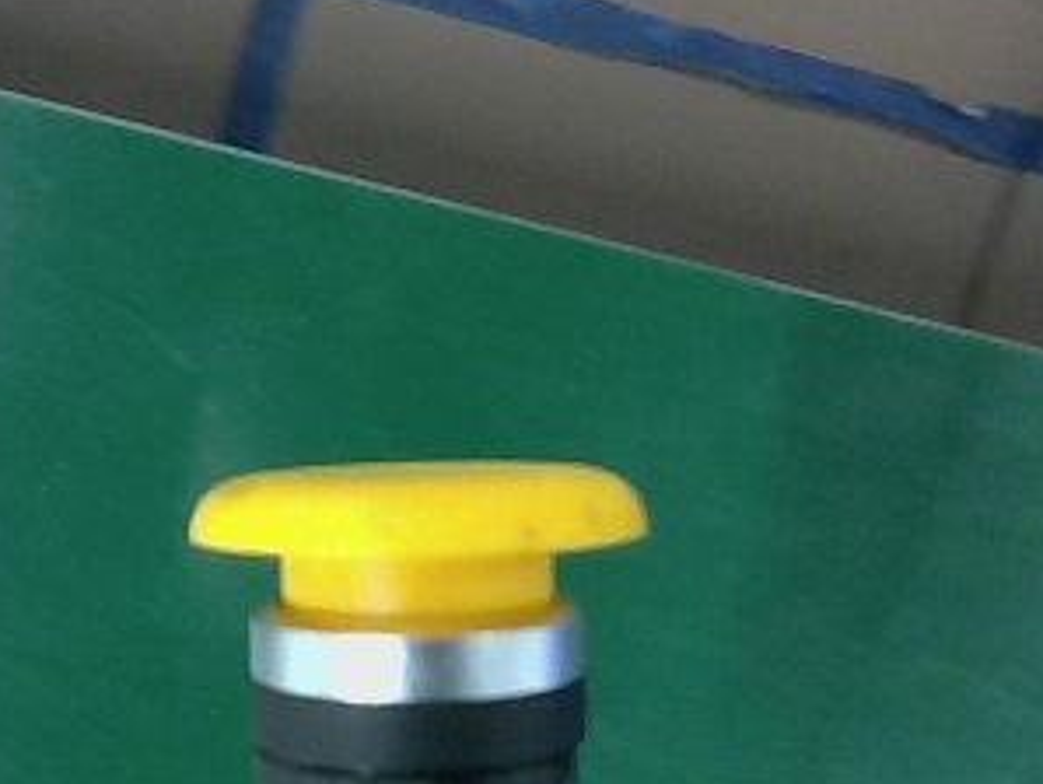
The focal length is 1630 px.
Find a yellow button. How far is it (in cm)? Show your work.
Position in the image: (390, 544)
Edge pixels: (418, 463), (418, 628)
Size in pixels = 628 - 463 = 165 px
Actual size ~ 1.4 cm
Depth = focal length * actual size / size in pixels = 1630 * 1.4 / 165 = 13.8 cm
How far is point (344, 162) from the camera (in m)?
0.310
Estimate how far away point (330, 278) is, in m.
0.247
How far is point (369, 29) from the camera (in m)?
0.304
